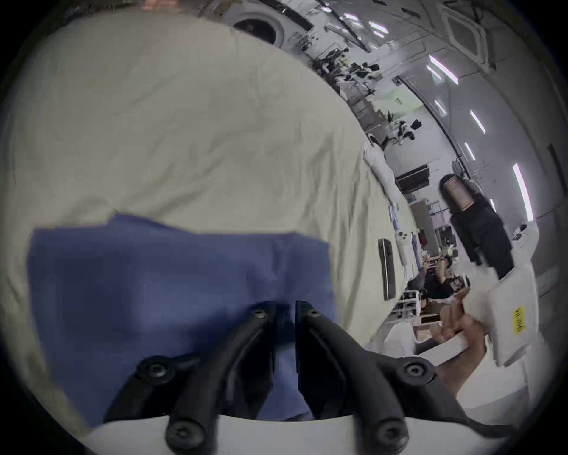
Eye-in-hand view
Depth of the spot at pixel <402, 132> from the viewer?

Close to 106.1 in.

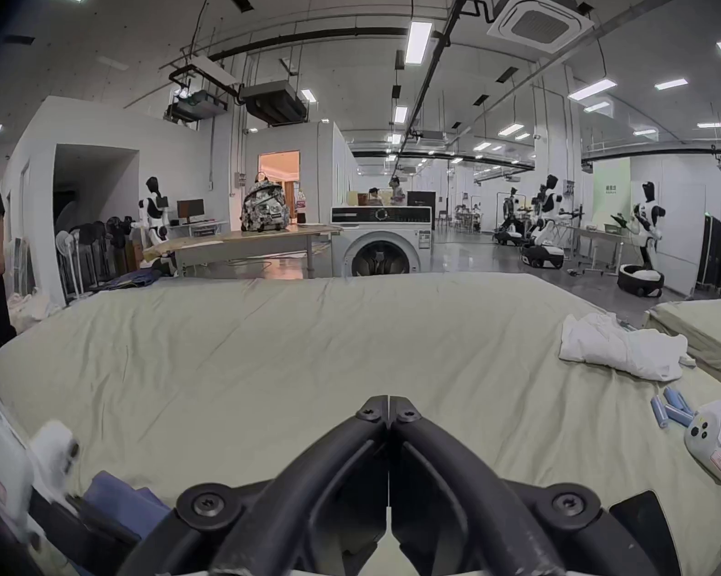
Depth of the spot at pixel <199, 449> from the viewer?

Close to 10.2 in.

